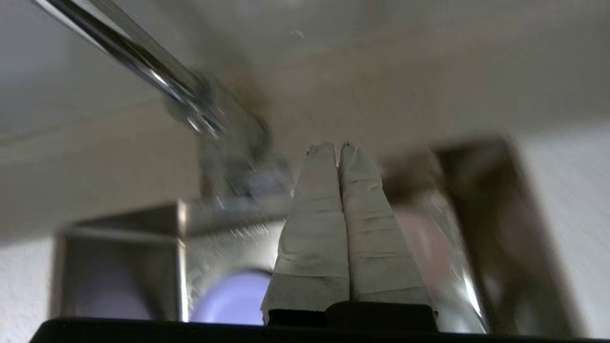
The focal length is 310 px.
What's the z-distance of the surface at <142, 244> from the camera? Roughly is fine.
Answer:
Its depth is about 48cm.
What's the z-distance of the surface at <551, 129> from the camera? Roughly is fine.
Answer:
Its depth is about 27cm.
What's the z-distance of the surface at <192, 186> from the camera? Roughly is fine.
Answer:
Its depth is about 34cm.
What's the z-distance of the surface at <115, 173> from the camera? Roughly is fine.
Answer:
Its depth is about 37cm.
What's the z-distance of the surface at <55, 113> from the camera? Roughly is fine.
Answer:
Its depth is about 34cm.
What's the z-distance of the surface at <571, 203> from the camera? Roughly is fine.
Answer:
Its depth is about 26cm.
Could you work out the distance between the surface at <142, 244> and the surface at <551, 129>? Roughly is fine.
Answer:
I get 54cm.
